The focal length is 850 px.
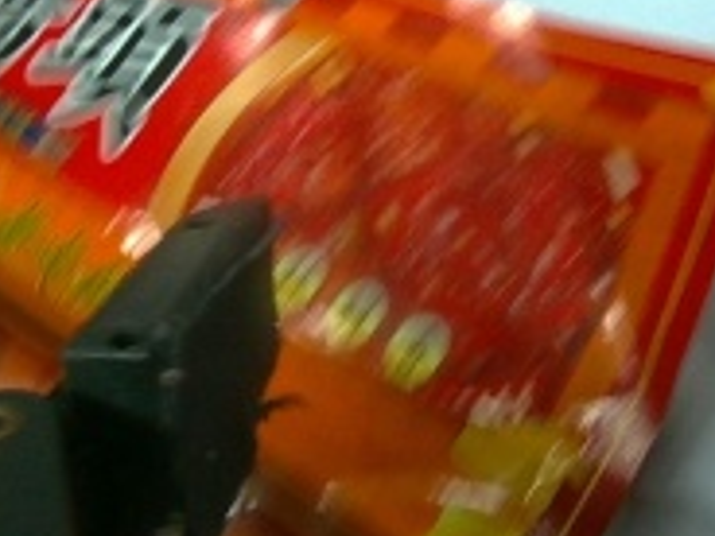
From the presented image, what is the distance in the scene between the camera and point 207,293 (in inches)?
3.13

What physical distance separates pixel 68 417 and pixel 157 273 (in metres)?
0.016

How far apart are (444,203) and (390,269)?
14 mm

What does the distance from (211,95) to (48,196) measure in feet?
0.111

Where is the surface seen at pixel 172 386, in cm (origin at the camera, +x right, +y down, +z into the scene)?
(-1.5, 0.9, 7.1)

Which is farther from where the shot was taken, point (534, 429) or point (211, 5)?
point (211, 5)

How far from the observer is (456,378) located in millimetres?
125

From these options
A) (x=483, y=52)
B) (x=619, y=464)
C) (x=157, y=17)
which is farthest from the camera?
(x=157, y=17)

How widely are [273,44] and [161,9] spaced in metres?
0.026

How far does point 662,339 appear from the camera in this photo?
0.119 metres

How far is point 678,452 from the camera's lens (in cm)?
12.5

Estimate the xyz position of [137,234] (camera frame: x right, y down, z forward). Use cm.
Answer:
(-3.7, -0.6, 14.7)

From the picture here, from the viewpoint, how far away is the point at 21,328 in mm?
145

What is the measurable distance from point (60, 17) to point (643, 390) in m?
0.129

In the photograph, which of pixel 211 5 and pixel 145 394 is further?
pixel 211 5

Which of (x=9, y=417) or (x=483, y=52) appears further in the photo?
(x=483, y=52)

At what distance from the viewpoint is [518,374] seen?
0.404 ft

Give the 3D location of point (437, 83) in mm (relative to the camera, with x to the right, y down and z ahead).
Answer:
(14, -31, 142)

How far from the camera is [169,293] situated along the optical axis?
78mm

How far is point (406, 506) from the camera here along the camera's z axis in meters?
0.120

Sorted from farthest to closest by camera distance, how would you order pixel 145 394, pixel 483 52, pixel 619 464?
pixel 483 52
pixel 619 464
pixel 145 394

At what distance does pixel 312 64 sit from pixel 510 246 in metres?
0.050

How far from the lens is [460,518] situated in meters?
0.117
